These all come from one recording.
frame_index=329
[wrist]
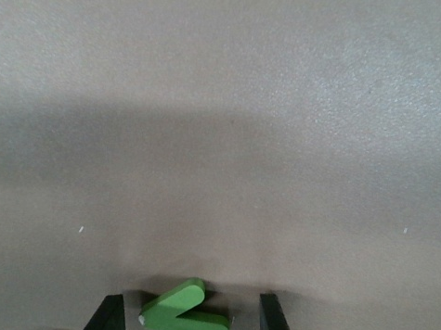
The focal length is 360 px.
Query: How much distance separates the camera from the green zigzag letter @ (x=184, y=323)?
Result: 0.148 m
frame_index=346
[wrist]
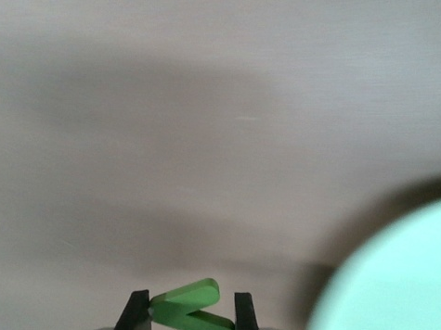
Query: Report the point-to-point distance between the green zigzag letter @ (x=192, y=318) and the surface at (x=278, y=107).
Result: 0.111 m
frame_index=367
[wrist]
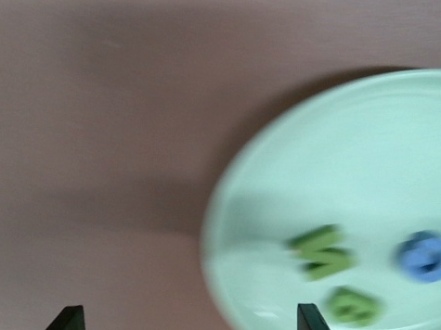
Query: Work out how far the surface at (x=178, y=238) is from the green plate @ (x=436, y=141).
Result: 0.158 m
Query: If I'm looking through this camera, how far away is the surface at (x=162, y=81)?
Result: 0.194 m
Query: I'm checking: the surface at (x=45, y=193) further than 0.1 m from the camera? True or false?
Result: true
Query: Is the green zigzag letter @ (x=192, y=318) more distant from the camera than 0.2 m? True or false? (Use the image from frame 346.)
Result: false
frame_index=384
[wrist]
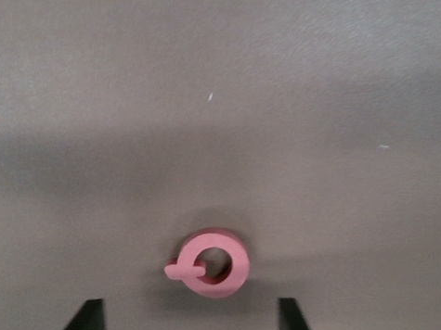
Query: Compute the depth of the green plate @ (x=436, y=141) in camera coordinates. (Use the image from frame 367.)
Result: 0.189 m
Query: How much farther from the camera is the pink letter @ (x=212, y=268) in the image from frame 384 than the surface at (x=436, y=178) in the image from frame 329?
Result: 0.023 m
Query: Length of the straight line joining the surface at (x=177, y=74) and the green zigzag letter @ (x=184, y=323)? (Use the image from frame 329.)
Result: 0.103 m
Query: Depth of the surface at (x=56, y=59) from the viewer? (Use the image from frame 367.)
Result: 0.195 m
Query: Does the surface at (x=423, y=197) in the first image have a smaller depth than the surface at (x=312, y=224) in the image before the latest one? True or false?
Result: true
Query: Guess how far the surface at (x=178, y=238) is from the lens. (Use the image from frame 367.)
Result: 0.231 m
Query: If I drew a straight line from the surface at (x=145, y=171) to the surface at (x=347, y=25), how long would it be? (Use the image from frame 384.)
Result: 0.107 m
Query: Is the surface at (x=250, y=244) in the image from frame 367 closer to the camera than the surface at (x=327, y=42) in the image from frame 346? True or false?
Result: false
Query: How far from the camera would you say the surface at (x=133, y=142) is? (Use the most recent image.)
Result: 0.161 m
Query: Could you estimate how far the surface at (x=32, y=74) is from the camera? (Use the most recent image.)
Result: 0.156 m
